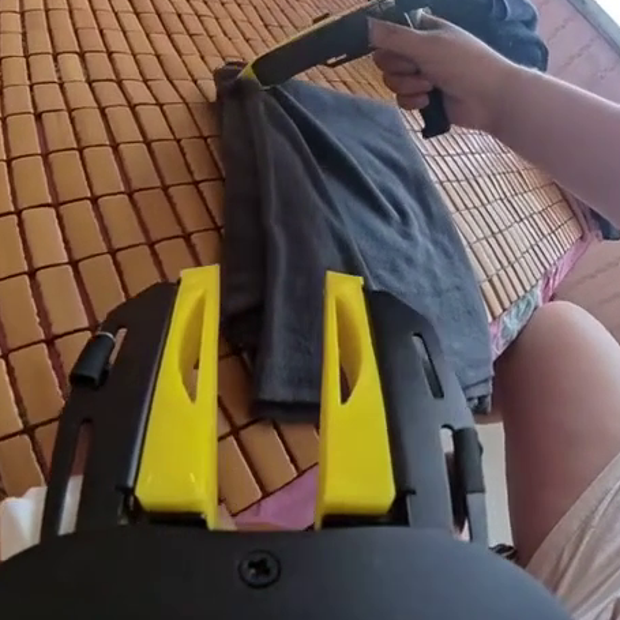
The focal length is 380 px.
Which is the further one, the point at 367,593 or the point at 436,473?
the point at 436,473

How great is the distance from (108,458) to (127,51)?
1.204 ft

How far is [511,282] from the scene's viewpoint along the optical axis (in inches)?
17.66

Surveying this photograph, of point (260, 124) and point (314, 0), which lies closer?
point (260, 124)

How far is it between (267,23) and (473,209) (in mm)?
372

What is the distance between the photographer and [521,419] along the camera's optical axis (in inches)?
16.49

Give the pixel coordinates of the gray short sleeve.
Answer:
(338,214)

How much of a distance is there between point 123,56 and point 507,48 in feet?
2.10

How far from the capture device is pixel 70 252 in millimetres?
197

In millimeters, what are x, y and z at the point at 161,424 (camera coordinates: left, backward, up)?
(30, -73, -24)

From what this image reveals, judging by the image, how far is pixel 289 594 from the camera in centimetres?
4.7

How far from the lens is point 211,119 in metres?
0.29

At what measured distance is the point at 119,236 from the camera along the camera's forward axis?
0.711 feet

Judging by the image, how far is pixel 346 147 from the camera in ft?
1.14

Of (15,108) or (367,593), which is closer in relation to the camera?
(367,593)

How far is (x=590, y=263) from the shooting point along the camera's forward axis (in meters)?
1.57

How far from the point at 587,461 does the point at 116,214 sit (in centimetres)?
46.9

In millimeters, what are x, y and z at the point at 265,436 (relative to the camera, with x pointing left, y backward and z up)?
(26, -221, -75)
